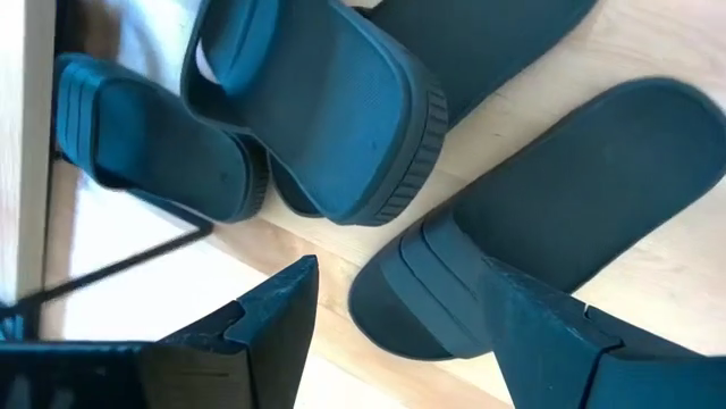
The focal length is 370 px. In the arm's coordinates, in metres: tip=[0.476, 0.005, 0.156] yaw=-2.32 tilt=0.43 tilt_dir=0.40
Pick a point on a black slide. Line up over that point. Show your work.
Black slide: at (558, 210)
Going straight down, the gripper lands at: (467, 201)
Error right in the image ≈ 0.055 m
Error up in the image ≈ -0.003 m
Image right, in the arm's axes = (cos(yaw), sin(yaw)) = (cos(-2.32), sin(-2.32)) = (-0.681, -0.732)
Image up, in the arm's axes = (-sin(yaw), cos(yaw)) = (0.732, -0.681)
Move = error right × image right + error up × image up = 0.055 × (-0.681, -0.732) + (-0.003) × (0.732, -0.681) = (-0.040, -0.038) m
New position = tip + move = (0.476, 0.005) + (-0.040, -0.038) = (0.436, -0.033) m
Length of the move = √((-0.040)² + (-0.038)²) = 0.055 m
Already lined up (within 0.02 m)? 0.055 ≥ 0.02, so no
